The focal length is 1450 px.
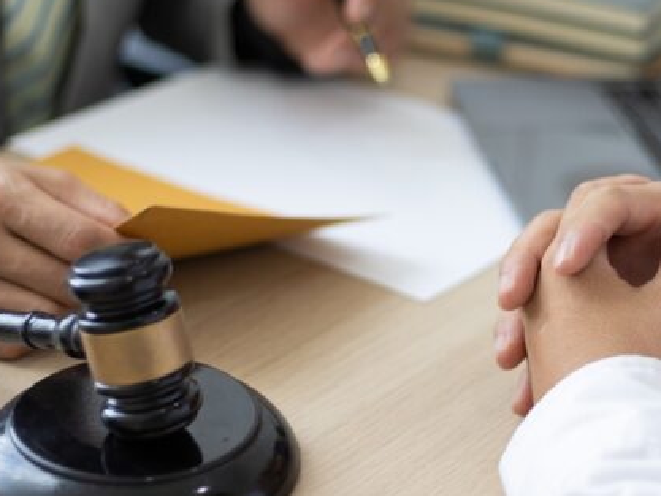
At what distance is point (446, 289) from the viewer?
977 millimetres

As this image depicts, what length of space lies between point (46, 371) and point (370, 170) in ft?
1.29

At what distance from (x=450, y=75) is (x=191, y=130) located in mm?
279

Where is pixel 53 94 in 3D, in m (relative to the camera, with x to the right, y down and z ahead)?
(-0.28, -0.15, 1.48)

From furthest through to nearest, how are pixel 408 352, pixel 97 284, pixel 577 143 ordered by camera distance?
pixel 577 143 > pixel 408 352 > pixel 97 284

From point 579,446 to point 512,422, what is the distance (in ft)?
0.47

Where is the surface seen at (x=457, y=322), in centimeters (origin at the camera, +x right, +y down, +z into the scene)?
(8, 5, 94)

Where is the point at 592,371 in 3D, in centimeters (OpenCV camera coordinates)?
(13, 6, 72)

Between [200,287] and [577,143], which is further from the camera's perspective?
[577,143]

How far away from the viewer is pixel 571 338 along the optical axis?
76cm

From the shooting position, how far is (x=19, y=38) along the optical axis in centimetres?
139

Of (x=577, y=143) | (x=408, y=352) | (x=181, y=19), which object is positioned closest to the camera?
(x=408, y=352)

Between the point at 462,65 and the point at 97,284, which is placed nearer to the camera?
the point at 97,284

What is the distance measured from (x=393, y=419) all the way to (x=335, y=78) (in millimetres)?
604

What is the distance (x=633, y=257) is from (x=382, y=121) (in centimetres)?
47

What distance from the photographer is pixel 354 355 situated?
2.93 ft

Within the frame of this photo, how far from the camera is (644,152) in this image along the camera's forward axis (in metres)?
1.19

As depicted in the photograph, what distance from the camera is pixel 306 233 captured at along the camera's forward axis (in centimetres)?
104

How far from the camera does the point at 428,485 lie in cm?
76

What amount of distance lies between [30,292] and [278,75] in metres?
0.53

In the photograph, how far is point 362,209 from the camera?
1.10 meters

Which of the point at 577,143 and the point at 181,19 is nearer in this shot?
the point at 577,143

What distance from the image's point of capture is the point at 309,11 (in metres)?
1.36
